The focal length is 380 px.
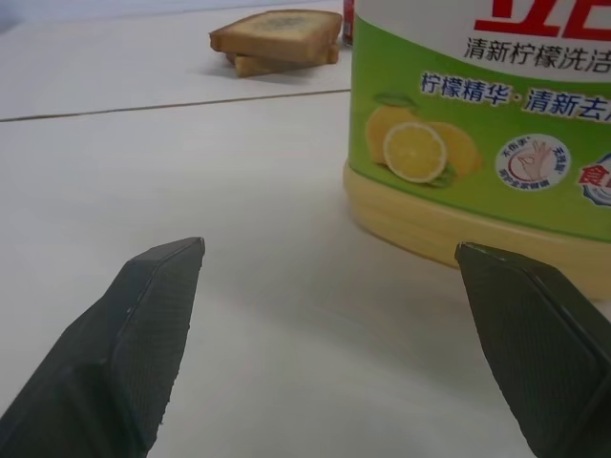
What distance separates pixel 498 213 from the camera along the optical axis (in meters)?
0.152

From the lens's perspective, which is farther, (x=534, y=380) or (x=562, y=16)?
(x=562, y=16)

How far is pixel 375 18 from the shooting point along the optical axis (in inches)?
5.56

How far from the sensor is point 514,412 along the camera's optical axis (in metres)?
0.075

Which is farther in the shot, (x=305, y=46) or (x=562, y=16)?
(x=305, y=46)

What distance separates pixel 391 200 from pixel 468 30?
8.0cm

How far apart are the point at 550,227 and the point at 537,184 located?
0.019 m

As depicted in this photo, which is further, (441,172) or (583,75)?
(441,172)

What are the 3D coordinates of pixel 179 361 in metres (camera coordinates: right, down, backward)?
(-0.028, 0.029, -0.082)

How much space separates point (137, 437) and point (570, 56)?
0.472 ft

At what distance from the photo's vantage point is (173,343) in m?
0.078

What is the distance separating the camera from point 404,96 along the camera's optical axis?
0.149 m

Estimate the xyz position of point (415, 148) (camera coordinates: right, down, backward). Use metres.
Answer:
(0.046, -0.035, -0.159)

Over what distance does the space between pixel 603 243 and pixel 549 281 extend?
0.092 metres

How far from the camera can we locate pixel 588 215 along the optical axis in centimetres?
13.2

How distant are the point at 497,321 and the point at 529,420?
19 millimetres

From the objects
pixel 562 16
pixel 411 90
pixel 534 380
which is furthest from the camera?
pixel 411 90

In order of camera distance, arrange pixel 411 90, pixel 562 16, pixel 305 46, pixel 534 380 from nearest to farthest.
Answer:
pixel 534 380, pixel 562 16, pixel 411 90, pixel 305 46

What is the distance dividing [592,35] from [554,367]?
9.6 cm

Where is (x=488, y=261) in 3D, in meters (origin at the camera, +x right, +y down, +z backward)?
(0.042, 0.007, -0.086)

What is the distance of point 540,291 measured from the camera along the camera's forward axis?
0.068 meters

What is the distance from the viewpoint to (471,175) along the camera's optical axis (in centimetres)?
15.0

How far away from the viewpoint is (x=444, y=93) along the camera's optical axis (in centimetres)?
13.8
